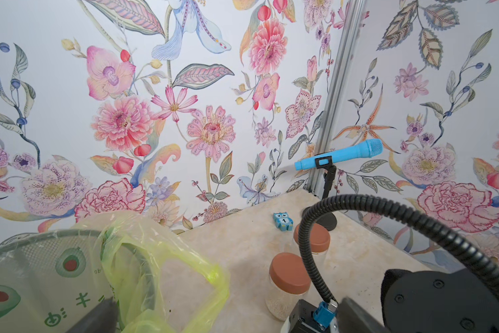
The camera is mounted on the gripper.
- sideways alignment to the jar at 290,281 (inches): right: 4.6
- remaining stroke from the fingertips to the jar at 290,281 (inches): 9.5
